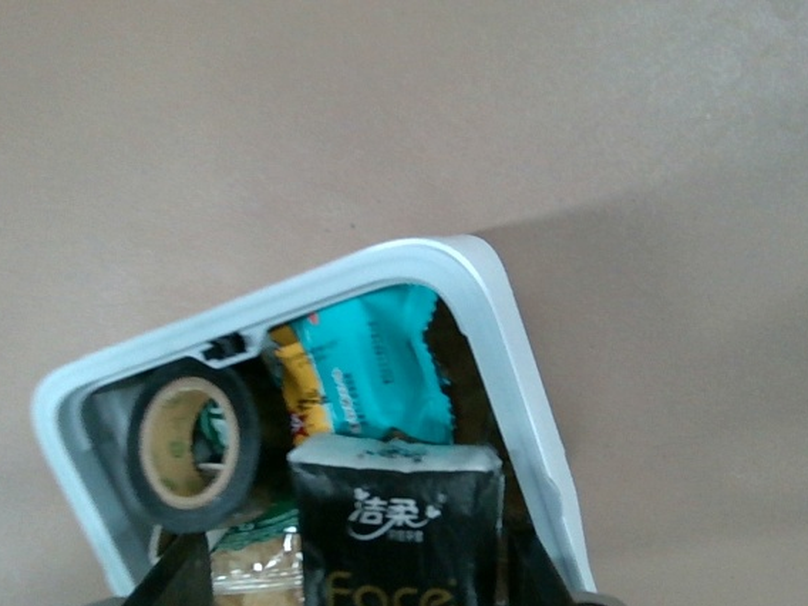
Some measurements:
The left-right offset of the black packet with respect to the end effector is 10 millimeters right.
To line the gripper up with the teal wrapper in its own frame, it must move 52 millimeters up.
